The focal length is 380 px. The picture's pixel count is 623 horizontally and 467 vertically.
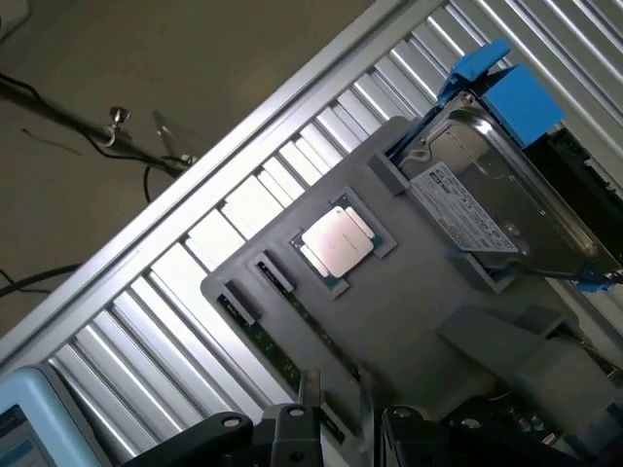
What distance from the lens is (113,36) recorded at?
1183 millimetres

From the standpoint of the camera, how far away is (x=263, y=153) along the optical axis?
302mm

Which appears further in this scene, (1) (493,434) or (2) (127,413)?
(2) (127,413)

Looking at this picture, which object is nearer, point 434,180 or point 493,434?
point 493,434

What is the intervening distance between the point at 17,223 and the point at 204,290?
3.981 feet

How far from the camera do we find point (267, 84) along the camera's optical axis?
1160 mm

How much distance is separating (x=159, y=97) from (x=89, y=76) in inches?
9.39

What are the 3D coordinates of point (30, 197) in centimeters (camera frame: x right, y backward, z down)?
(-87.1, -117.9, -12.8)

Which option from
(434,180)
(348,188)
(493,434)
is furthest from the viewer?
(348,188)

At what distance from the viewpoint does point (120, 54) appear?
3.868 ft

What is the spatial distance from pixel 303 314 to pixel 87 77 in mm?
1264

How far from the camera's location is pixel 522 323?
0.283m

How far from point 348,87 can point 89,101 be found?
46.02 inches

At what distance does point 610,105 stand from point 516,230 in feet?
0.696

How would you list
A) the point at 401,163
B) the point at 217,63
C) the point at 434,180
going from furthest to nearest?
the point at 217,63, the point at 401,163, the point at 434,180

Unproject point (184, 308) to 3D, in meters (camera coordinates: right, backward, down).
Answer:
(-0.099, -0.301, 0.056)

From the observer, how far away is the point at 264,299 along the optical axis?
0.293 m

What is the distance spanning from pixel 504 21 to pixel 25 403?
0.460 metres

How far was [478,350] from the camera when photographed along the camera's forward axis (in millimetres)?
214

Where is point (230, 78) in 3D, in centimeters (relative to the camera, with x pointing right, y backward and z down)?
(-24.6, -116.3, -48.8)

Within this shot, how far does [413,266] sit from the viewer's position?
292 mm

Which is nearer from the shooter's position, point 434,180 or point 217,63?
point 434,180

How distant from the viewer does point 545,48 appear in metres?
0.305
